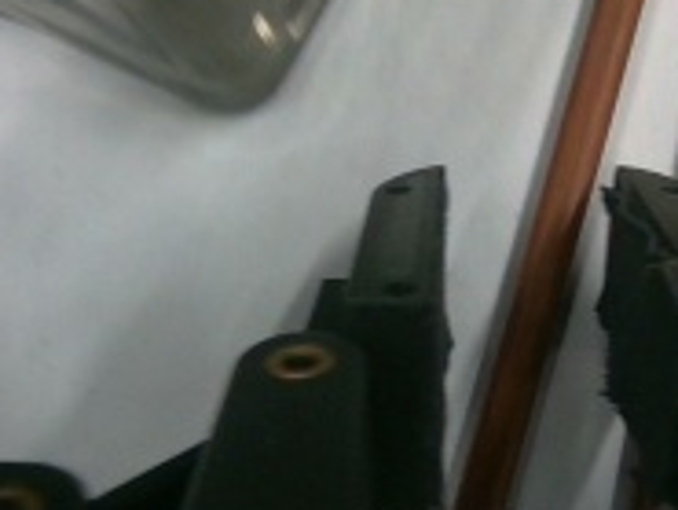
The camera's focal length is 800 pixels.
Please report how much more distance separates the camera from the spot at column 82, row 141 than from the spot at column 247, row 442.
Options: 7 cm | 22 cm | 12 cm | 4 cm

7 cm

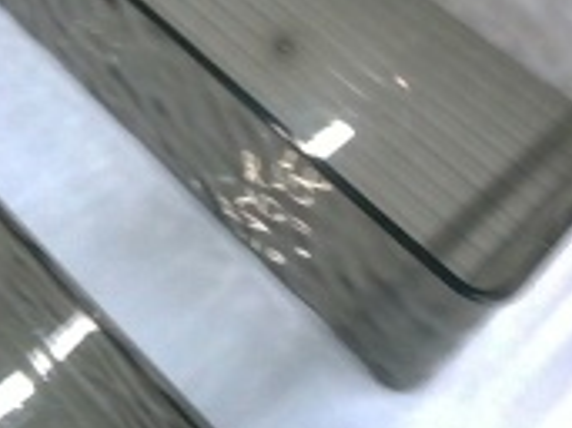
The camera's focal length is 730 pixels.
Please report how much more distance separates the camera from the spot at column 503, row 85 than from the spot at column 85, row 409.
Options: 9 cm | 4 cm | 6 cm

9 cm

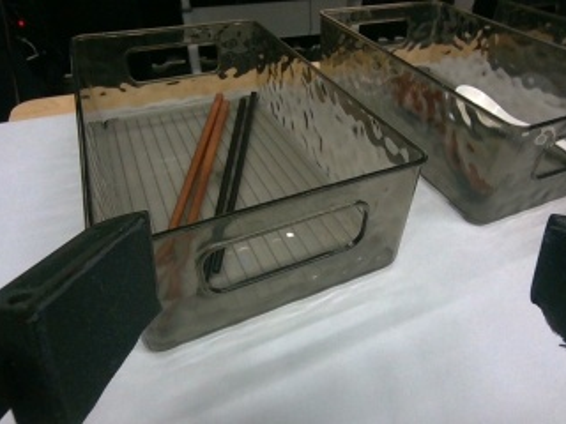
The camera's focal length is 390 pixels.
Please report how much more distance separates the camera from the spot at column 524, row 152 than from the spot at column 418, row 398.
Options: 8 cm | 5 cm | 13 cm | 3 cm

5 cm

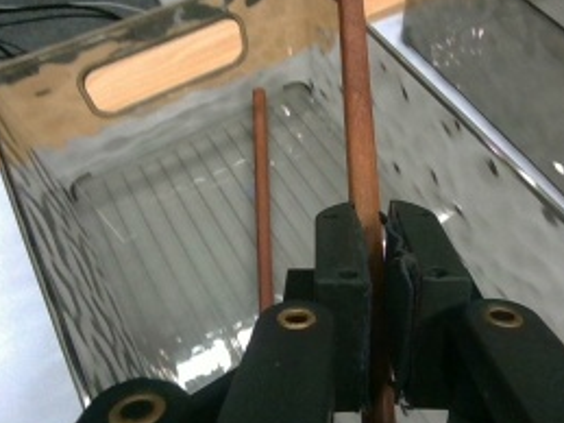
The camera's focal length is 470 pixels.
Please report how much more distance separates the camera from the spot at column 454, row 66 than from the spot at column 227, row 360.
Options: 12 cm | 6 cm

6 cm

